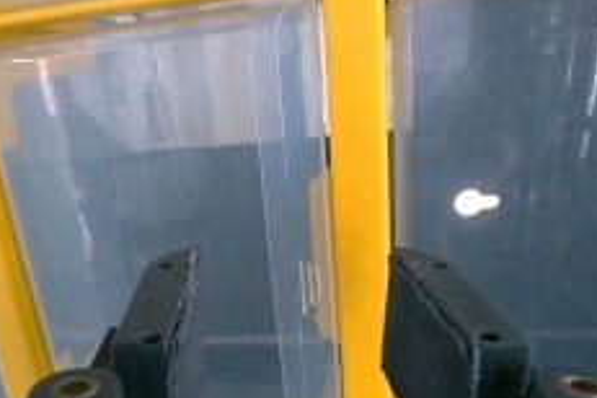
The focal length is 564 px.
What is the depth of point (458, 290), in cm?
8.3
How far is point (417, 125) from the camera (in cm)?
12.1
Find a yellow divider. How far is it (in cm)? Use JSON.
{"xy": [358, 210], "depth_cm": 12.0}
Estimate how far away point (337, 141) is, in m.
0.116
